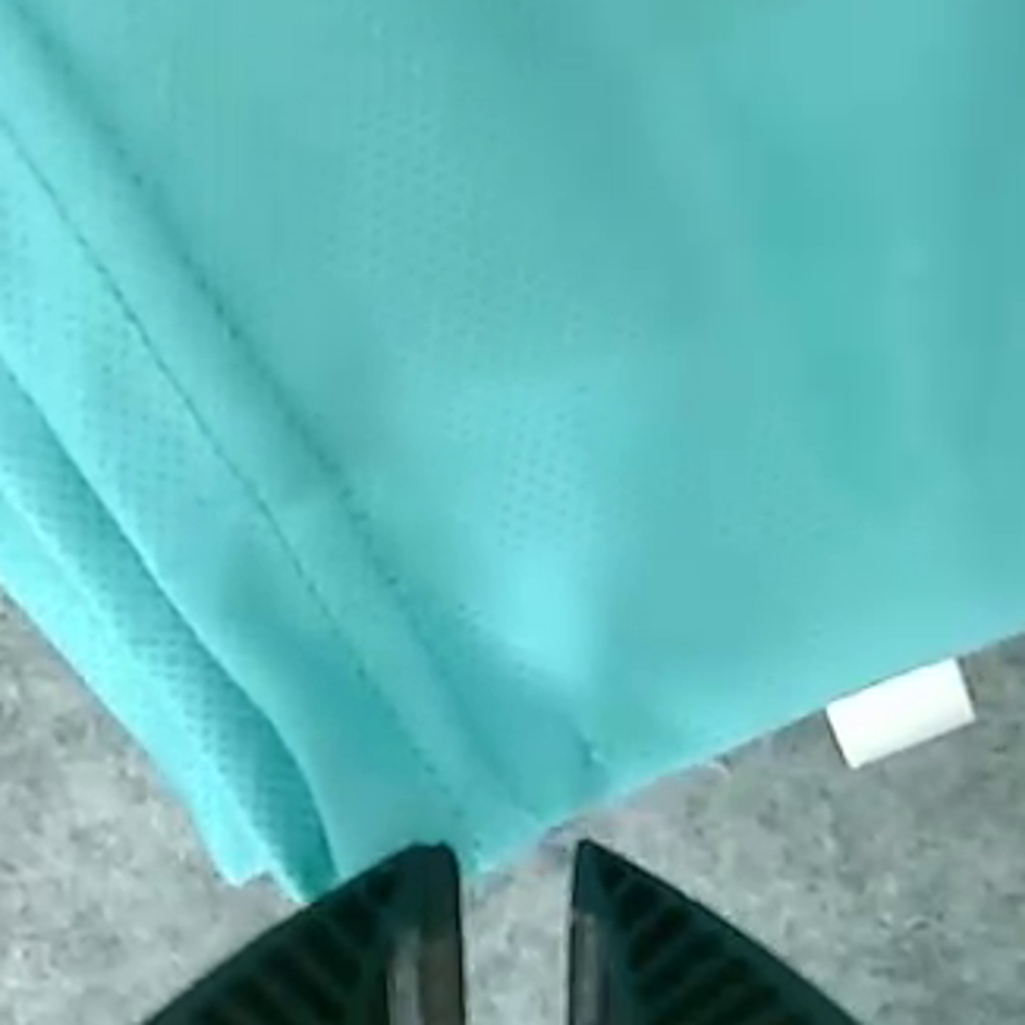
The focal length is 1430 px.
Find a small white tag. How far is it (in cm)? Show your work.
Pixel: (903, 715)
Opposite edges: (834, 739), (966, 688)
Size in the image = √((966 − 834)² + (739 − 688)²) = 142 px
Actual size ≈ 1.4 cm
Distance from the camera = focal length × actual size ÷ size in the image = 1430 × 1.4 ÷ 142 = 14.1 cm
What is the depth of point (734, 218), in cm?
12.7
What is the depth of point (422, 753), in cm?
14.4
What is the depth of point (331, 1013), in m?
0.109
